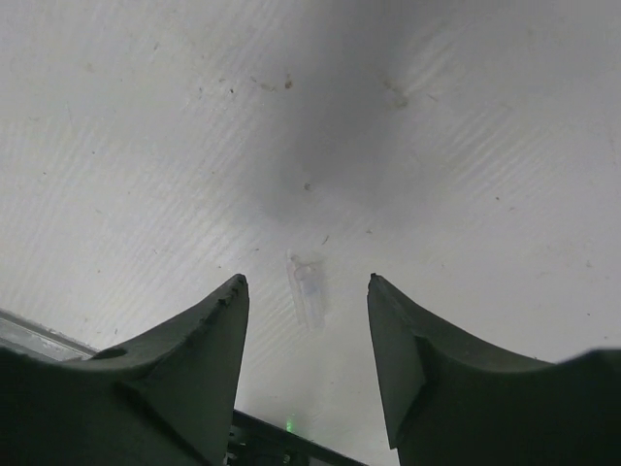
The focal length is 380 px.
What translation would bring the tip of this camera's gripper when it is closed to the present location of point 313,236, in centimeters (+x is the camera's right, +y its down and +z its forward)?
(0.2, -1.7, 2.9)

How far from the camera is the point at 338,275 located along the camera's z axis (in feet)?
0.632

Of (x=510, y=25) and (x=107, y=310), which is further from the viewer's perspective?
(x=107, y=310)

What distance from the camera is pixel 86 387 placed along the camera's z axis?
1.80 inches

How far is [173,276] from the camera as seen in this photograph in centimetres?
20.0

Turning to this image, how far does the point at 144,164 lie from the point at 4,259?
0.360 ft

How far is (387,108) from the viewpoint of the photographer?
14.0cm

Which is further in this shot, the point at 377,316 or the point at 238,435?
the point at 238,435

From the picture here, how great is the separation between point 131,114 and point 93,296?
119mm

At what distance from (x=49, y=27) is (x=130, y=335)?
0.563 ft

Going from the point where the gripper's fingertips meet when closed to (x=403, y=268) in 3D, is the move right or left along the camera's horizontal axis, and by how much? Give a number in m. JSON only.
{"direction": "right", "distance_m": 0.047}

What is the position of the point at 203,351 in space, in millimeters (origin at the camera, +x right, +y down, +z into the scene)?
(-24, 26, 85)

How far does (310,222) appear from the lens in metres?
0.173

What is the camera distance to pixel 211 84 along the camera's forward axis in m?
0.138

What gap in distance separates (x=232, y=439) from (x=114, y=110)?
26.6 cm

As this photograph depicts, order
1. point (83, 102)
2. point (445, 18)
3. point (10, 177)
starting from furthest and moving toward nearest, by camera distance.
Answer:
point (10, 177) > point (83, 102) > point (445, 18)

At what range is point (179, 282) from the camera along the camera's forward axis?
20.3 cm

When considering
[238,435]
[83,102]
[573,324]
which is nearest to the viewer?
[83,102]

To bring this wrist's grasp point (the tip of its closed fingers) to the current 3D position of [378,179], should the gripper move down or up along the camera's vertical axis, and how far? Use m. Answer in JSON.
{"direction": "up", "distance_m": 0.041}

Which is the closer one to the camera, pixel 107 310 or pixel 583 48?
pixel 583 48

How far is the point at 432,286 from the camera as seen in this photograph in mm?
194

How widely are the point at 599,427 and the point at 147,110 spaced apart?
15.8 centimetres

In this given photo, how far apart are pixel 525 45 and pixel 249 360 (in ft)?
0.710

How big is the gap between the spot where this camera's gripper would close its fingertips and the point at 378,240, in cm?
4.6

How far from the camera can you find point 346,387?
0.837ft

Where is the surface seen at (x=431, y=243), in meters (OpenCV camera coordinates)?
(0.056, 0.003, 0.177)

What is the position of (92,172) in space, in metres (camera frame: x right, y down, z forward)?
(-0.096, -0.028, 0.164)
